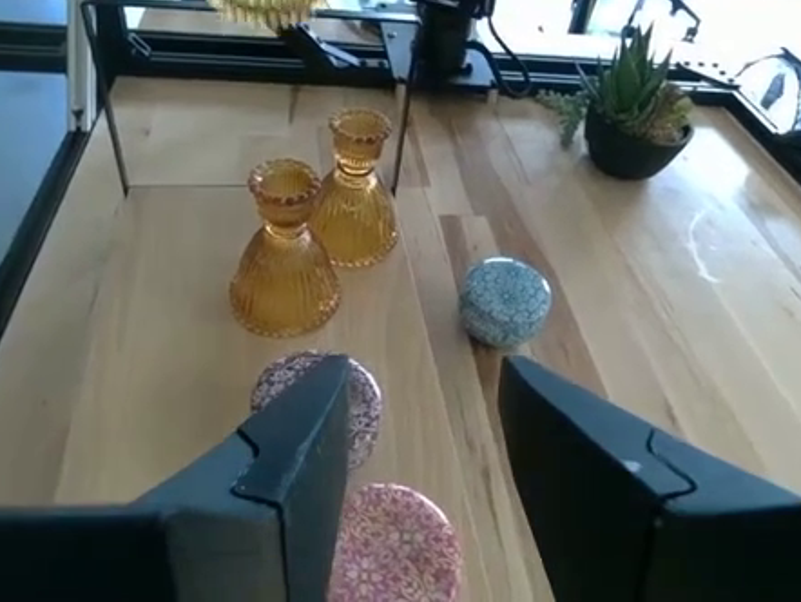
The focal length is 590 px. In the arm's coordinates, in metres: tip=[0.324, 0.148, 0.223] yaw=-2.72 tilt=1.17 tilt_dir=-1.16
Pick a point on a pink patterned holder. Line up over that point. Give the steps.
Pink patterned holder: at (397, 546)
Going straight down, the gripper lands: below the picture
Error right in the picture: about 0.003 m
Error up in the picture: about 0.029 m
Picture right, in the arm's axes = (cos(yaw), sin(yaw)) = (cos(-2.72), sin(-2.72)) = (-0.912, -0.409)
Picture up, in the arm's axes = (-sin(yaw), cos(yaw)) = (0.409, -0.912)
Move = error right * picture right + error up * picture up = 0.003 * (-0.912, -0.409) + 0.029 * (0.409, -0.912) = (0.009, -0.028) m
Goal = tip + move = (0.324, 0.148) + (0.009, -0.028) = (0.333, 0.120) m
Distance to move = sqrt(0.009^2 + (-0.028)^2) = 0.029 m
Lined up before the move (within 0.02 m)? 0.029 >= 0.02, so no
